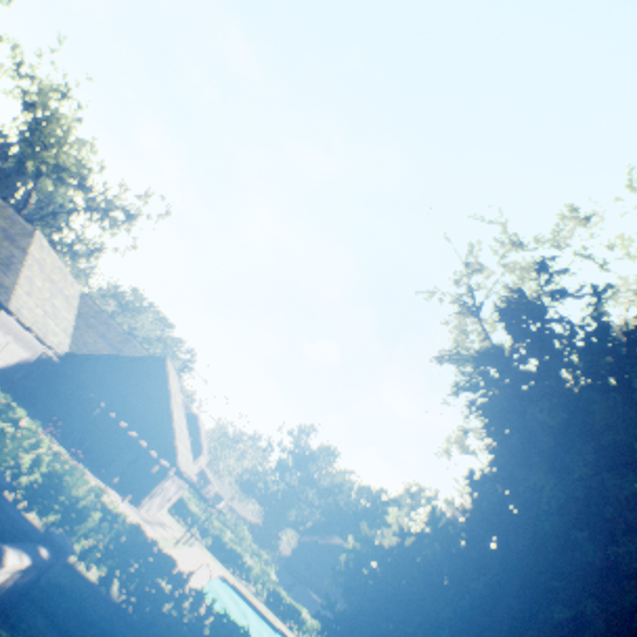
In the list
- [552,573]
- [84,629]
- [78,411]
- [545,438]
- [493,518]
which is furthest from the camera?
[78,411]

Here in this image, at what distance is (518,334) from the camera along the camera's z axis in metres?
21.8

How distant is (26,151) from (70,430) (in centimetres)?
2821

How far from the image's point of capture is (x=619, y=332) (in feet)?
95.2

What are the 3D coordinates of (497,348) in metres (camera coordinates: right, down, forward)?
(6.19, 1.10, 23.84)

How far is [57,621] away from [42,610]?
0.79 meters

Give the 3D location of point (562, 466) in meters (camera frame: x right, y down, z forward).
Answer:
(7.99, 4.92, 22.59)

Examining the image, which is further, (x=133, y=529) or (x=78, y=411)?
(x=78, y=411)

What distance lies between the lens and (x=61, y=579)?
15150 mm

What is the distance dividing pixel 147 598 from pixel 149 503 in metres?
26.2

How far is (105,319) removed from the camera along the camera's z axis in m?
47.6

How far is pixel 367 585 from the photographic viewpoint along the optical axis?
24263mm

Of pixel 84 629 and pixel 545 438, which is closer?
pixel 84 629

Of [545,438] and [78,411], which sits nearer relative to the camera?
[545,438]

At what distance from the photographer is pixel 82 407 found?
4104cm

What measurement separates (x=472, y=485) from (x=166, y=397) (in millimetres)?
22258

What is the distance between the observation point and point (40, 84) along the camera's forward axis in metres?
56.0

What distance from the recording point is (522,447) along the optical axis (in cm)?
2303

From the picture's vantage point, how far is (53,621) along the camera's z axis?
9.70m

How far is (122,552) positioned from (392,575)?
10.0 metres

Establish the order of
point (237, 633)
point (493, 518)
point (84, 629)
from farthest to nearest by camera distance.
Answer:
1. point (493, 518)
2. point (237, 633)
3. point (84, 629)

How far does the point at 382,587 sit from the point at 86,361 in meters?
25.6

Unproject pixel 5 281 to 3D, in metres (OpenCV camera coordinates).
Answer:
(-16.20, -1.85, 33.67)
